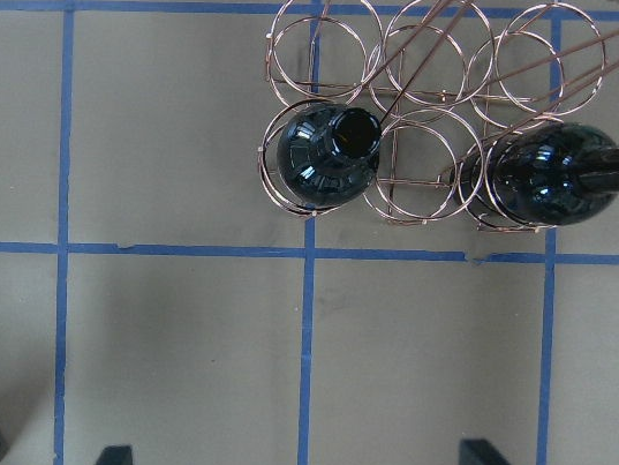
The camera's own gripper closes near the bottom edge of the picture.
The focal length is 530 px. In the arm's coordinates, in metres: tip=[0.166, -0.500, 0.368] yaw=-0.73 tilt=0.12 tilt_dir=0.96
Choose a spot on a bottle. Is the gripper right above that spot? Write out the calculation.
Bottle: at (331, 142)
Spot straight below the gripper: (272, 328)
Gap right in the picture ≈ 0.029 m
Gap up in the picture ≈ 0.121 m
Picture right, in the arm's axes = (cos(yaw), sin(yaw)) = (cos(-0.73), sin(-0.73)) = (0.745, -0.667)
Picture up, in the arm's axes = (-sin(yaw), cos(yaw)) = (0.667, 0.745)
Move = gap right * picture right + gap up * picture up = 0.029 * (0.745, -0.667) + 0.121 * (0.667, 0.745) = (0.102, 0.071) m
New position = tip + move = (0.166, -0.500) + (0.102, 0.071) = (0.268, -0.429) m
Distance to move = sqrt(0.102^2 + 0.071^2) = 0.124 m
Lined up (within 0.02 m)? 0.124 >= 0.02, so no
